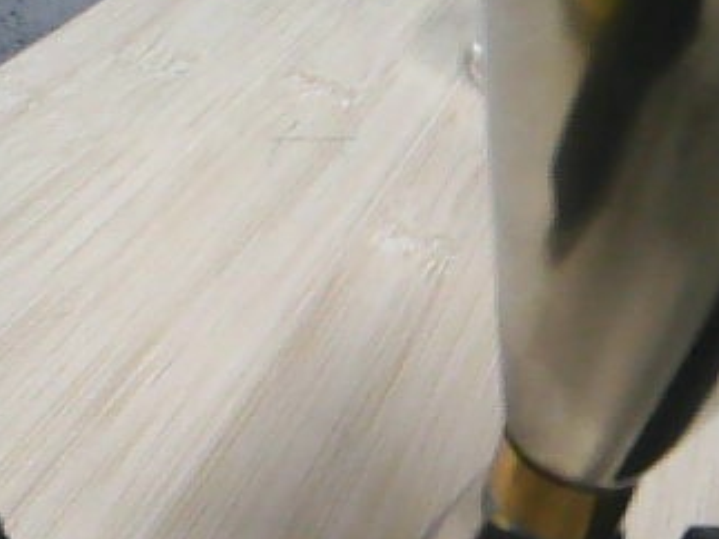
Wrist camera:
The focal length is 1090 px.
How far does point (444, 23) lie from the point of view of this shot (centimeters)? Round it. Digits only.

31

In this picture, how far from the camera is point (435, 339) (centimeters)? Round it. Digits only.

21

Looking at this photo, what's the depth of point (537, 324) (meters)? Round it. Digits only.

0.09

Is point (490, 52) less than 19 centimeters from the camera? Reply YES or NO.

YES

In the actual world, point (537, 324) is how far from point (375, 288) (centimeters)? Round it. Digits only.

13

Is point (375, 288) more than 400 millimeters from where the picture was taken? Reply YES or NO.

NO

